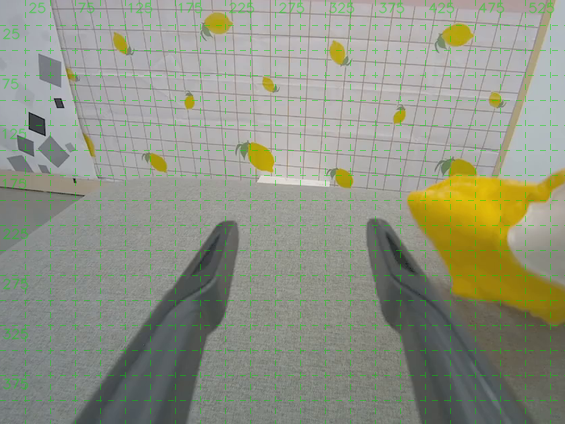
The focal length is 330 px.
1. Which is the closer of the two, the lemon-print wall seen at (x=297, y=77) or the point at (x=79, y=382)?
The point at (x=79, y=382), I think.
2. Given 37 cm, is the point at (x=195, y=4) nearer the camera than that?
no
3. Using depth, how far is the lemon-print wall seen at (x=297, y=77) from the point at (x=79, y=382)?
My estimate is 81.1 cm.
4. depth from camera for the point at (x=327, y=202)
Roughly 42.6 cm from the viewpoint.
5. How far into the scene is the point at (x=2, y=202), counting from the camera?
About 113.3 cm.
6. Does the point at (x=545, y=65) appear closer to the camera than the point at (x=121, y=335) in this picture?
no
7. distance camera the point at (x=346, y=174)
It's about 97.0 cm away.
